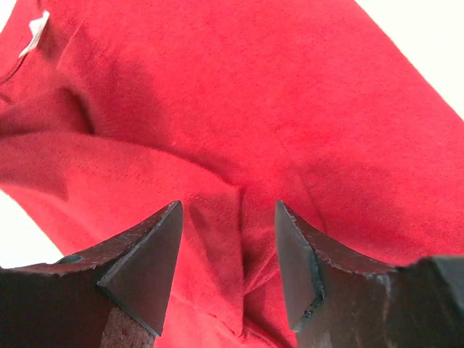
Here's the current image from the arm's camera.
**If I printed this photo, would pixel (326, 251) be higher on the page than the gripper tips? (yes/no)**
No.

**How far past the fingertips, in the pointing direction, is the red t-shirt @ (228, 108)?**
About 5 cm.

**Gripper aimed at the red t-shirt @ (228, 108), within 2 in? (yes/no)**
Yes.

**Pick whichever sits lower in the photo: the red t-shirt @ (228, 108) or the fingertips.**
The fingertips.

